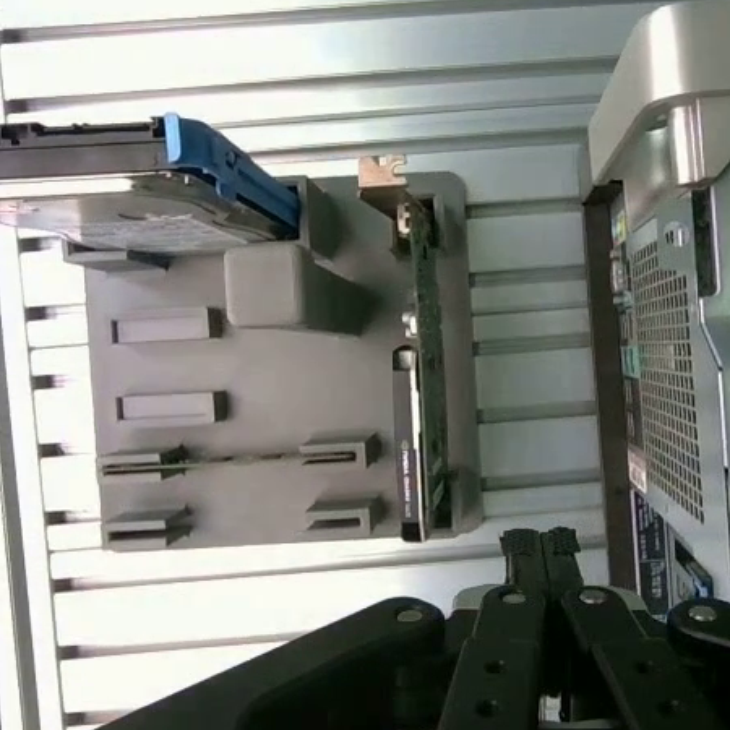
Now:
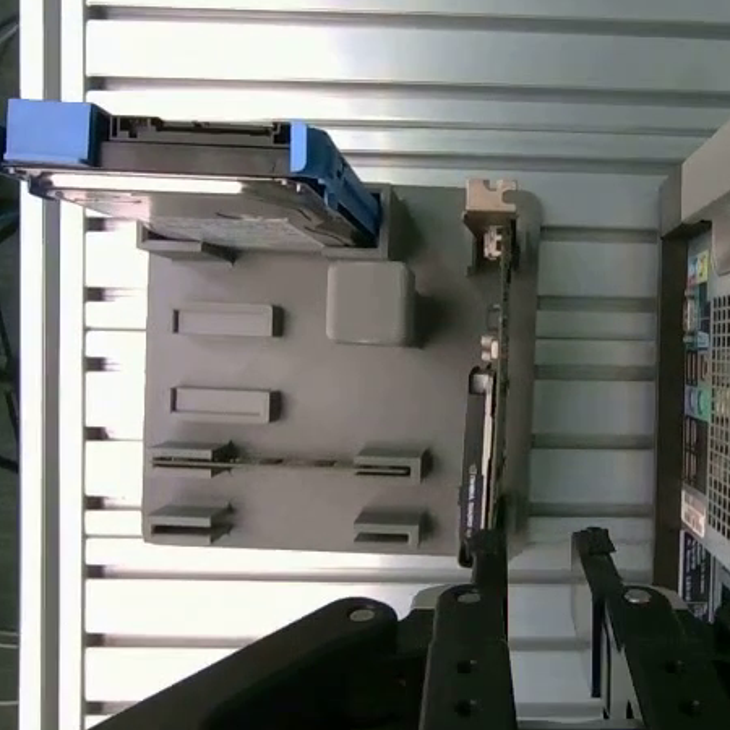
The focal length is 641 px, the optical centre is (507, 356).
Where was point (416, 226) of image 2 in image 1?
[341, 216]
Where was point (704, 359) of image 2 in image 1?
[631, 317]
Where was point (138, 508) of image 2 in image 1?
[99, 519]
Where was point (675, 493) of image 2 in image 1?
[621, 454]
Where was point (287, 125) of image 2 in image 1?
[162, 118]
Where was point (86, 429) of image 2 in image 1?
[40, 446]
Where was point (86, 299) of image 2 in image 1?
[28, 319]
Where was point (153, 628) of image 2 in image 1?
[125, 635]
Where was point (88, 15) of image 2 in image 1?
[1, 39]
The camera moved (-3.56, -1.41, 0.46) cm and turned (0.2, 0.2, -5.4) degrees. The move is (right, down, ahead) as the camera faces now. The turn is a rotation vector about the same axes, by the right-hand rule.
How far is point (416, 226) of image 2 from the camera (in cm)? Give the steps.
Match in image 1: (341, 216)
Lens distortion: small
With the camera's turn undone = (341, 216) rotated by (-0.2, -0.2, 5.4) degrees = (353, 203)
Parallax in x = 353 − 416 = -63 px
Pixels from centre = 353 − 507 = -154 px
Depth = (focal length × move right − pixels from centre × move ahead) ÷ parallax = (641 × (-3.56) − (-154) × 0.46) ÷ (-63) = (-2281.96 − (-70.84)) ÷ (-63) = -2211.12 ÷ (-63) = 35.1 cm
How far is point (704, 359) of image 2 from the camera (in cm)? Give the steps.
Match in image 1: (631, 317)
Lens distortion: small
With the camera's turn undone = (631, 317) rotated by (-0.2, -0.2, 5.4) degrees = (632, 331)
Parallax in x = 632 − 704 = -72 px
Pixels from centre = 632 − 507 = 125 px
Depth = (focal length × move right − pixels from centre × move ahead) ÷ parallax = (641 × (-3.56) − 125 × 0.46) ÷ (-72) = (-2281.96 − 57.5) ÷ (-72) = -2339.46 ÷ (-72) = 32.5 cm
